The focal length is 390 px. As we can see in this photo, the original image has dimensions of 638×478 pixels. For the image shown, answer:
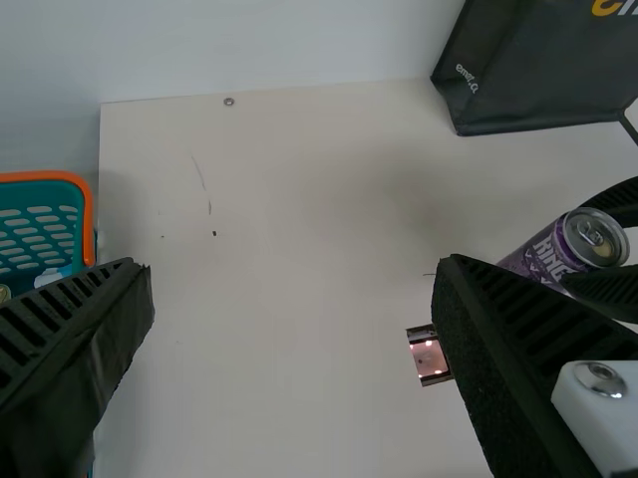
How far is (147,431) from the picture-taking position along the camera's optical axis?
0.35 metres

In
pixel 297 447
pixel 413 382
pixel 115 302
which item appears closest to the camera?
pixel 115 302

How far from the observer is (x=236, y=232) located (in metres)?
0.45

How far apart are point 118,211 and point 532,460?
1.549ft

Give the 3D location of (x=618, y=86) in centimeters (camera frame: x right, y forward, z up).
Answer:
(43.0, 55.3, 21.1)

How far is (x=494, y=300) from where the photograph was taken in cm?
9.2

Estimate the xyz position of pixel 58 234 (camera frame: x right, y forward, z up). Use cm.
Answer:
(-32.7, 48.3, -0.2)

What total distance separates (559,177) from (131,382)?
588mm

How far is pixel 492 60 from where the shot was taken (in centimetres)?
46.9

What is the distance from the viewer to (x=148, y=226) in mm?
443

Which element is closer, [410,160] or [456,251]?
[456,251]

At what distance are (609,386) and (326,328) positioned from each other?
361 mm

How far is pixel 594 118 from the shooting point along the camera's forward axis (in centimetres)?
58.9

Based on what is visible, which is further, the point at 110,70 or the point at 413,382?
the point at 110,70

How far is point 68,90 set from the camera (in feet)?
1.59

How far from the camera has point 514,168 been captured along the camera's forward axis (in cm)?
53.9
